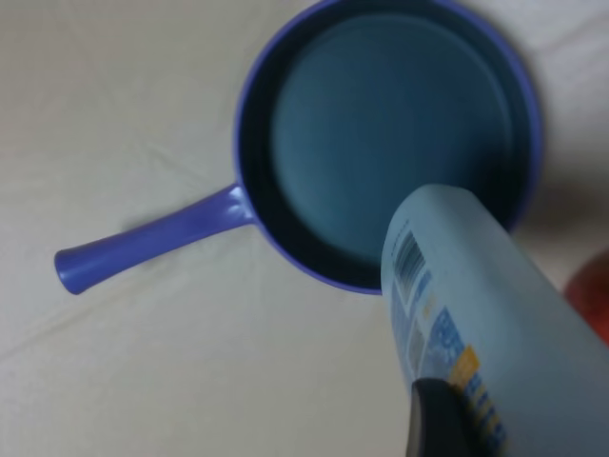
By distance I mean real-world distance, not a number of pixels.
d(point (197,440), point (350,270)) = 0.159m
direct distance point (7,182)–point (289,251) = 0.189m
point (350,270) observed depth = 0.319m
